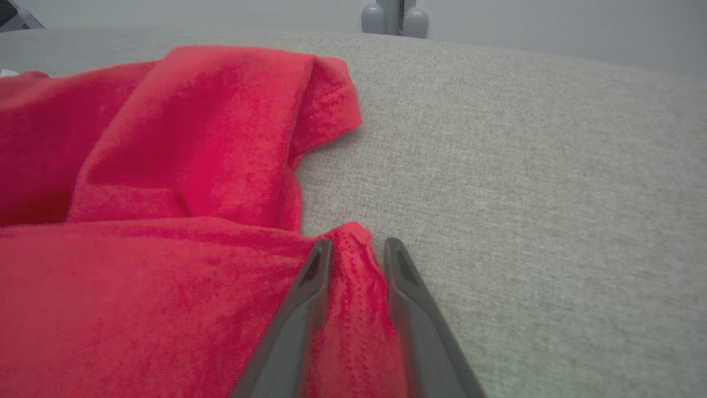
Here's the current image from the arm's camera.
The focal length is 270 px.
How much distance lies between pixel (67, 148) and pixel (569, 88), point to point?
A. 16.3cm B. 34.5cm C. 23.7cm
C.
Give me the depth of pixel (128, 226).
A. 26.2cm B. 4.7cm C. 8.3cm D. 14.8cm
C.
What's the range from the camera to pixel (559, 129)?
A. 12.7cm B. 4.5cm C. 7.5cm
A.
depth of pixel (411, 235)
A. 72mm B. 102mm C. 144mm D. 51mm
B.
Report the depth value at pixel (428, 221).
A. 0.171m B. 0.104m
B.
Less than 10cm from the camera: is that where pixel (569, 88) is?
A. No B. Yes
A.
